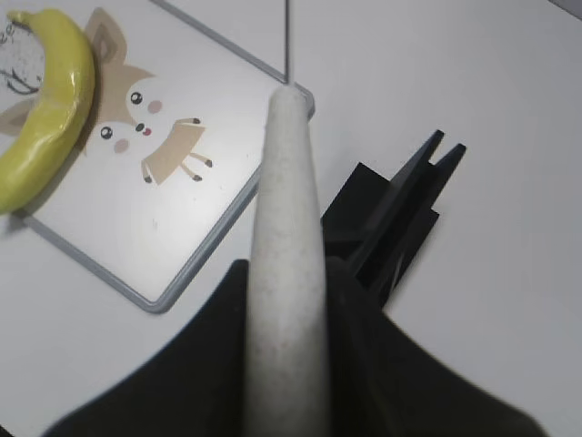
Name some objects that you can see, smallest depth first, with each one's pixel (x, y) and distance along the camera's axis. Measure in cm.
- yellow banana: [51, 129], 33.5 cm
- white tray: [170, 158], 36.3 cm

